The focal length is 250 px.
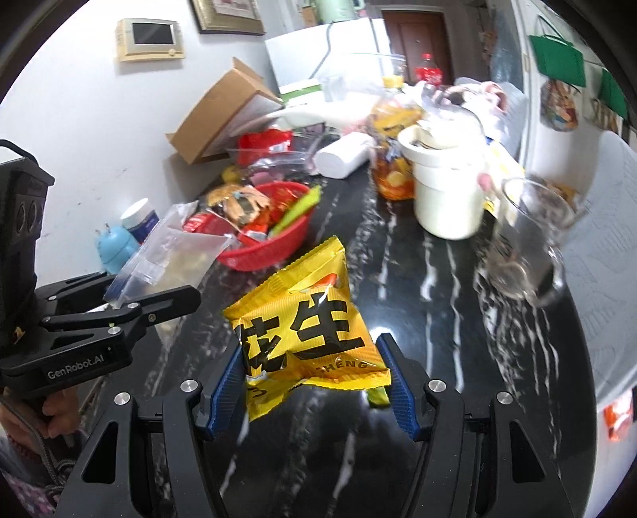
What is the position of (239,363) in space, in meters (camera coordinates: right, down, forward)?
(-0.032, 0.039, 0.096)

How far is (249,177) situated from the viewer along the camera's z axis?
0.521 meters

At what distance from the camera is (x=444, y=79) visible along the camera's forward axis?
0.572m

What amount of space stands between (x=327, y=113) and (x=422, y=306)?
0.547 m

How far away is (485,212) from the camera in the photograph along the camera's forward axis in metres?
0.309

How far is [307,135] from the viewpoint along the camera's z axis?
0.528m

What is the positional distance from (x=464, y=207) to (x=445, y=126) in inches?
3.76

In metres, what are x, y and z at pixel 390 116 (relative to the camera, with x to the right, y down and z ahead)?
(0.106, -0.215, 0.277)

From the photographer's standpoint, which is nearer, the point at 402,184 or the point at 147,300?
the point at 147,300

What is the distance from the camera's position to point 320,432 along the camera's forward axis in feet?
0.564

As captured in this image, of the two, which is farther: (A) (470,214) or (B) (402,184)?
(B) (402,184)

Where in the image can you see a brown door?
(414, 40)

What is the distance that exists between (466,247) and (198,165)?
27.47 inches

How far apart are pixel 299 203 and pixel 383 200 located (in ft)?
0.527

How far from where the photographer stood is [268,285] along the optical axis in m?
0.125

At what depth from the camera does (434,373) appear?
0.183 meters

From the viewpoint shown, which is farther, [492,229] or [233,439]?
[492,229]

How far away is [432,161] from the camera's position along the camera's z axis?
20.7cm
